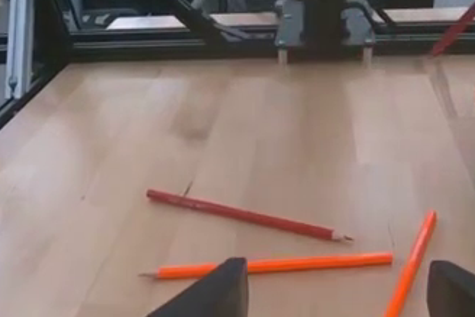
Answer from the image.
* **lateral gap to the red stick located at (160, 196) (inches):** 4.8 left
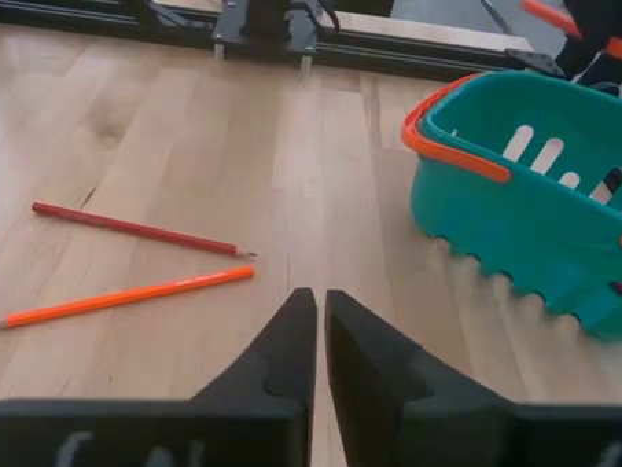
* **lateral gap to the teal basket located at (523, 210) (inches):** 5.9 right
